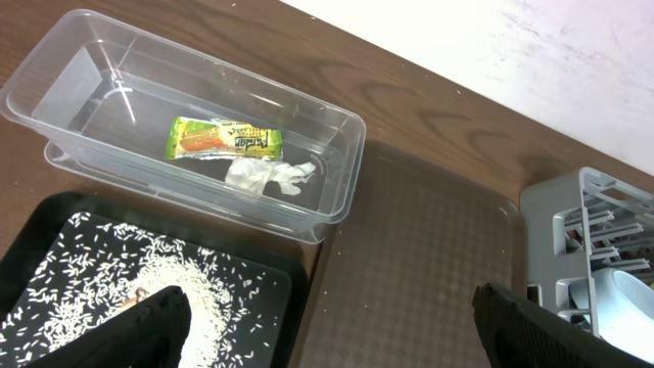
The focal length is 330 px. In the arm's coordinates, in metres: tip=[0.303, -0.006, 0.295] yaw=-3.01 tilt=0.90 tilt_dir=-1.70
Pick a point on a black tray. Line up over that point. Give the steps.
Black tray: at (62, 204)
Going straight down, the gripper lands at: (241, 317)
Offset right in the image ≈ -0.195 m
Offset up in the image ≈ 0.104 m
Image right, in the arm's axes = (cos(yaw), sin(yaw)) = (cos(-3.01), sin(-3.01)) = (-0.991, -0.131)
Image up, in the arm's axes = (-sin(yaw), cos(yaw)) = (0.131, -0.991)
Move = offset right · image right + offset up · image up = -0.195 · (-0.991, -0.131) + 0.104 · (0.131, -0.991) = (0.207, -0.078) m
New position = tip + move = (0.303, -0.006) + (0.207, -0.078) = (0.510, -0.084) m
Distance to move = √(0.207² + (-0.078)²) = 0.221 m
Lined up before the move (within 0.02 m)? 0.221 ≥ 0.02, so no
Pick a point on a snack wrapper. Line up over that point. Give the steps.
Snack wrapper: at (219, 138)
Going straight down, the gripper lands at: (241, 317)
Offset right in the image ≈ -0.051 m
Offset up in the image ≈ 0.203 m
Image right, in the arm's axes = (cos(yaw), sin(yaw)) = (cos(-3.01), sin(-3.01)) = (-0.991, -0.131)
Image up, in the arm's axes = (-sin(yaw), cos(yaw)) = (0.131, -0.991)
Move = offset right · image right + offset up · image up = -0.051 · (-0.991, -0.131) + 0.203 · (0.131, -0.991) = (0.077, -0.194) m
New position = tip + move = (0.303, -0.006) + (0.077, -0.194) = (0.380, -0.200) m
Distance to move = √(0.077² + (-0.194)²) = 0.209 m
Lined up before the move (within 0.02 m)? 0.209 ≥ 0.02, so no
